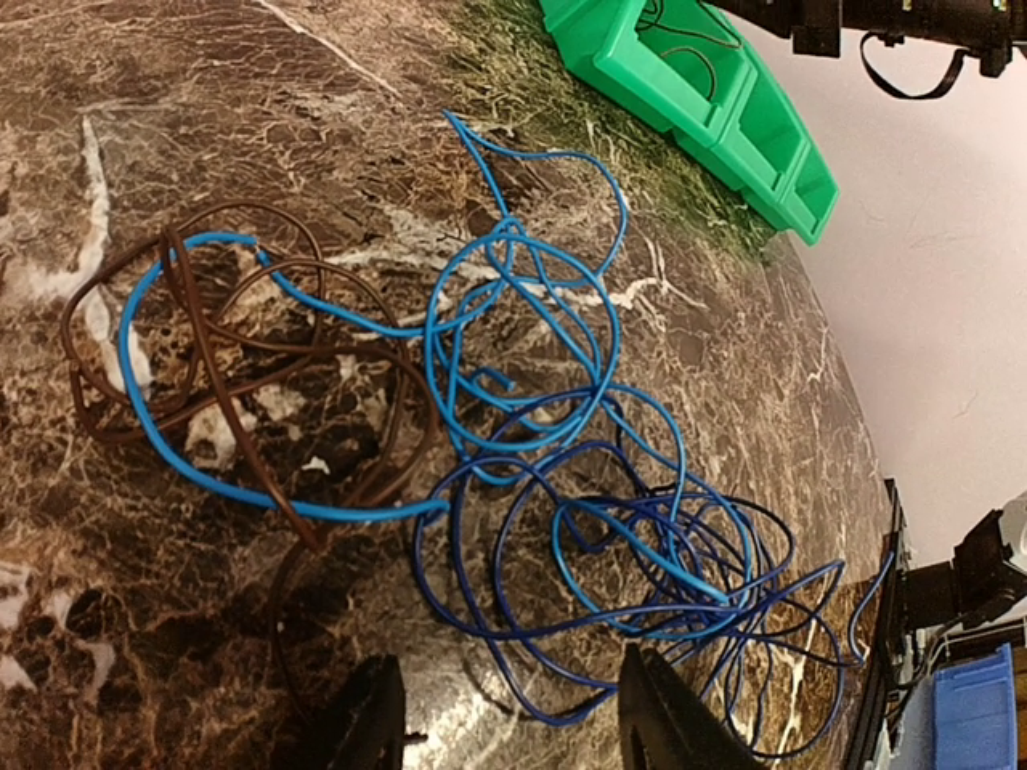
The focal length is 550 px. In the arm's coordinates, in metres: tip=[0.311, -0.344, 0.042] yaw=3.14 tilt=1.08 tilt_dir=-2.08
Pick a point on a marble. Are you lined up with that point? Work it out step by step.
Marble: at (148, 111)
Spot straight below the gripper: (427, 672)
Error right in the picture ≈ -0.095 m
Error up in the picture ≈ 0.117 m
Picture right, in the arm's axes = (cos(yaw), sin(yaw)) = (cos(3.14), sin(3.14)) = (-1.000, 0.002)
Picture up, in the arm's axes = (-sin(yaw), cos(yaw)) = (-0.002, -1.000)
Move = error right × picture right + error up × picture up = -0.095 × (-1.000, 0.002) + 0.117 × (-0.002, -1.000) = (0.095, -0.117) m
New position = tip + move = (0.311, -0.344) + (0.095, -0.117) = (0.406, -0.461) m
Distance to move = √(0.095² + (-0.117)²) = 0.151 m
Lined up (within 0.02 m)? 0.151 ≥ 0.02, so no
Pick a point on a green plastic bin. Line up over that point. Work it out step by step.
Green plastic bin: at (732, 119)
Spot straight below the gripper: (427, 672)
Error right in the picture ≈ 0.179 m
Error up in the picture ≈ 0.304 m
Picture right, in the arm's axes = (cos(yaw), sin(yaw)) = (cos(3.14), sin(3.14)) = (-1.000, 0.002)
Picture up, in the arm's axes = (-sin(yaw), cos(yaw)) = (-0.002, -1.000)
Move = error right × picture right + error up × picture up = 0.179 × (-1.000, 0.002) + 0.304 × (-0.002, -1.000) = (-0.180, -0.304) m
New position = tip + move = (0.311, -0.344) + (-0.180, -0.304) = (0.131, -0.648) m
Distance to move = √((-0.180)² + (-0.304)²) = 0.353 m
Already lined up (within 0.02 m)? 0.353 ≥ 0.02, so no
